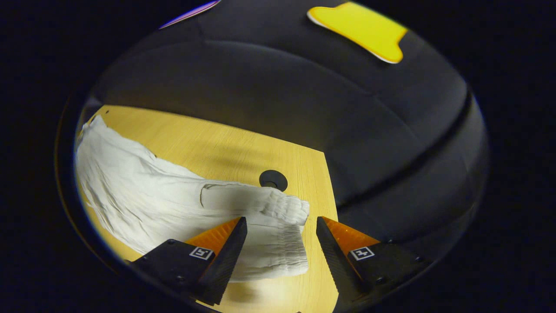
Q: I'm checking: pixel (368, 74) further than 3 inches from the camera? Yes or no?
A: Yes.
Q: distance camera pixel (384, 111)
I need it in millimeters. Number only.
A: 234
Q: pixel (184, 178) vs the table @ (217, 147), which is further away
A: table @ (217, 147)
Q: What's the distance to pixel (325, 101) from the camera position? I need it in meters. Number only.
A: 0.256
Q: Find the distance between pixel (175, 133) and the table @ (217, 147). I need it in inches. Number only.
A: 5.0
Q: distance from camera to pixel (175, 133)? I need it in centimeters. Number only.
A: 26.5
